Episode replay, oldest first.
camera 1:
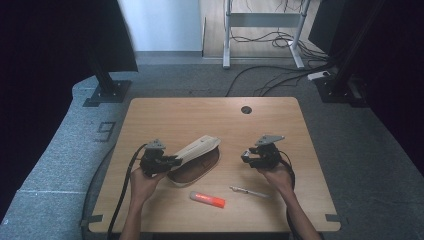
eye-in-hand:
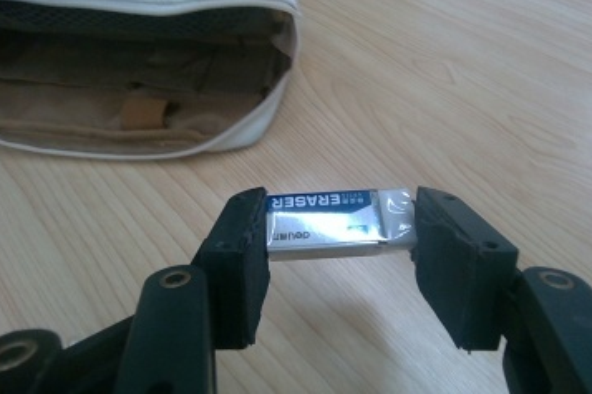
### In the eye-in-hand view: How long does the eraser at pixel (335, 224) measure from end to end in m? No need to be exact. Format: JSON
{"answer_m": 0.04}

